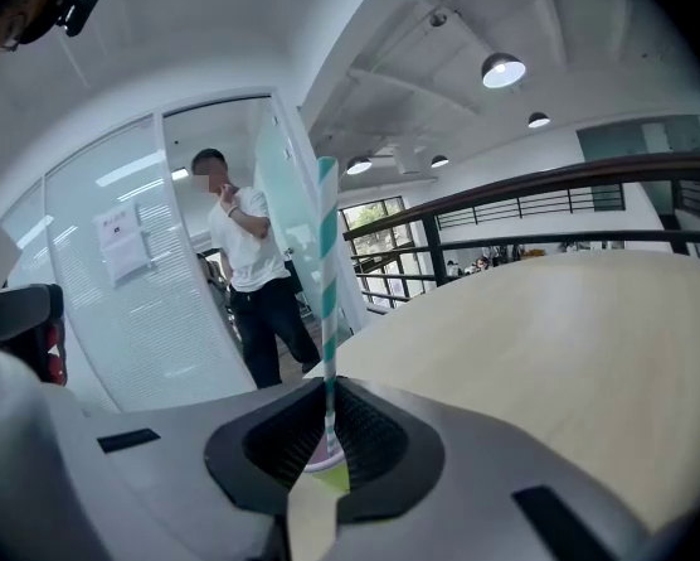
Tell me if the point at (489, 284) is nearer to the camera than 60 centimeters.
Yes.
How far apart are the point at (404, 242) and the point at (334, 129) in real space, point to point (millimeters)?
4261 millimeters.
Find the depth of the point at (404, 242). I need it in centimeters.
640.2 centimeters.
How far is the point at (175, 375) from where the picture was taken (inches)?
36.2 inches.
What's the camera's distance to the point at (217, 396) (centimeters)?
107.3 centimeters.
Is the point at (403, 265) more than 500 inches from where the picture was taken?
No.
